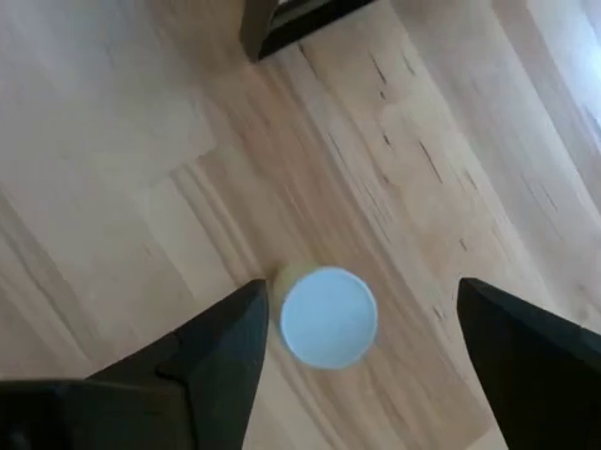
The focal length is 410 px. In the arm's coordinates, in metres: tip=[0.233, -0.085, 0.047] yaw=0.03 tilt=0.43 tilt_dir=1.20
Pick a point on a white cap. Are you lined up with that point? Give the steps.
White cap: at (329, 314)
Spot straight below the gripper: (370, 295)
Offset right in the image ≈ -0.011 m
Offset up in the image ≈ -0.005 m
Image right, in the arm's axes = (cos(yaw), sin(yaw)) = (cos(0.03), sin(0.03)) = (1.000, 0.030)
Image up, in the arm's axes = (-sin(yaw), cos(yaw)) = (-0.030, 1.000)
Move = offset right × image right + offset up × image up = -0.011 × (1.000, 0.030) + (-0.005) × (-0.030, 1.000) = (-0.011, -0.005) m
Target = tip + move = (0.233, -0.085) + (-0.011, -0.005) = (0.222, -0.090) m
Length of the move = √((-0.011)² + (-0.005)²) = 0.012 m
Lined up (within 0.02 m)? 0.012 < 0.02, so yes
